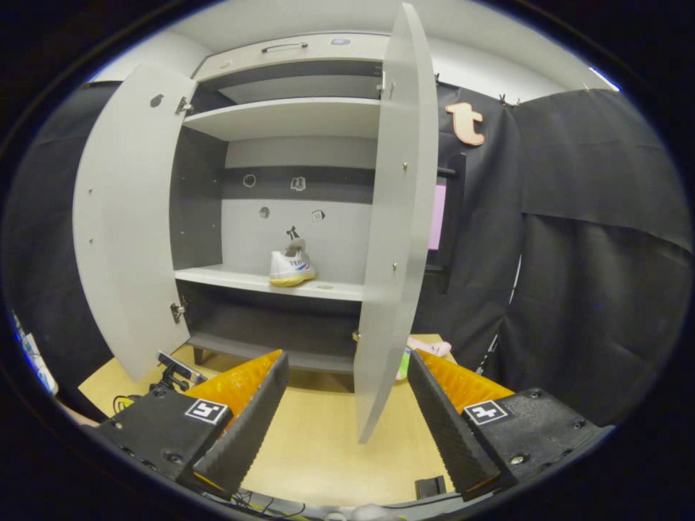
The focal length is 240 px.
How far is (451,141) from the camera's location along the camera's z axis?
82.5 cm

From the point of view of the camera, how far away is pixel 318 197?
681 millimetres

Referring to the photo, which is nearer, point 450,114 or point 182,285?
point 182,285

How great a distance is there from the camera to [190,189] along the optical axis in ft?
1.61

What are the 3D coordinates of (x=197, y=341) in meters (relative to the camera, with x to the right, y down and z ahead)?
(-0.404, 0.245, 0.492)

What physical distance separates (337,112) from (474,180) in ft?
2.39

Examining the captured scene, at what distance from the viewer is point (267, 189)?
2.217 feet

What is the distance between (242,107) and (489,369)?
1661 mm

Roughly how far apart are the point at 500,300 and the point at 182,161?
4.610 ft

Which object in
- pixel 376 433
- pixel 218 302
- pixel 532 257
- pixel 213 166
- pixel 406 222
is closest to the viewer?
pixel 406 222

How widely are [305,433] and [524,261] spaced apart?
1.13m

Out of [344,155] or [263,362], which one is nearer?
[263,362]

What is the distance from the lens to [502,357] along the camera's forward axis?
0.95 meters

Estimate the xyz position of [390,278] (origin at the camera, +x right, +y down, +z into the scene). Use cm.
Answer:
(4.3, 2.1, 22.9)

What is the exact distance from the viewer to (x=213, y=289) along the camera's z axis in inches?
26.30

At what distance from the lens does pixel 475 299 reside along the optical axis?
994 mm

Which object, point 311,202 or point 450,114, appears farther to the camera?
point 450,114

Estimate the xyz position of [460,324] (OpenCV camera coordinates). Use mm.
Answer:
(576, 366, 1037)

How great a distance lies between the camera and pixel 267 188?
2.215 ft

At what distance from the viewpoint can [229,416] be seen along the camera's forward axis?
0.06m

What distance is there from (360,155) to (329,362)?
2.157 feet

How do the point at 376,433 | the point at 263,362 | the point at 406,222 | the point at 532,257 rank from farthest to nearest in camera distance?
the point at 532,257
the point at 376,433
the point at 406,222
the point at 263,362

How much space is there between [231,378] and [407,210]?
17.9 centimetres
